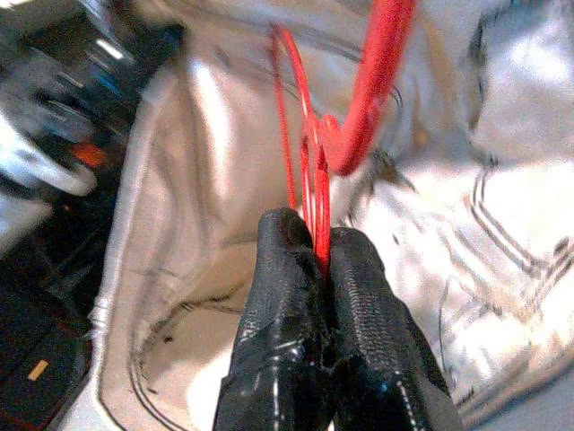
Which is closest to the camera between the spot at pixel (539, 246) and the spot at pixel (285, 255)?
spot at pixel (285, 255)
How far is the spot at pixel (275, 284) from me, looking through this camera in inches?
2.6
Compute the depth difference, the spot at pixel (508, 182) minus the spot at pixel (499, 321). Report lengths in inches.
2.1
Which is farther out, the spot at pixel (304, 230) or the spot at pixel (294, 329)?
spot at pixel (304, 230)
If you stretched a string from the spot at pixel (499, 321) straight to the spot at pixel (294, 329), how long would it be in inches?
6.3
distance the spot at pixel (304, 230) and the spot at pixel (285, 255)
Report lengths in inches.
0.7
